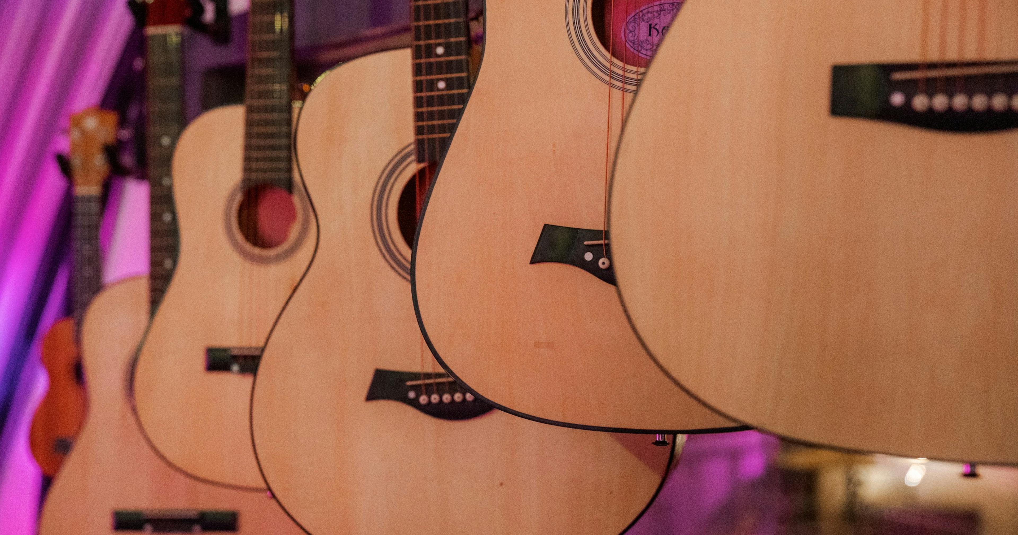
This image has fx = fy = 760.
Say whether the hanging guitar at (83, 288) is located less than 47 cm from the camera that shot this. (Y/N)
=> N.
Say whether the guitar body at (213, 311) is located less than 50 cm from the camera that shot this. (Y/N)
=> N.
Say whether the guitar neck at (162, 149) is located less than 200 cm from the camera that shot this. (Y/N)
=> Y.
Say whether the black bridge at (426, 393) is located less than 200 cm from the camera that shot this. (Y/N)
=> Y.
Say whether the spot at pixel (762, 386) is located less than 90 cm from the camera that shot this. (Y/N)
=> Y.
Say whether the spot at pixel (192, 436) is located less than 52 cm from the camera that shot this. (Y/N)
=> N.
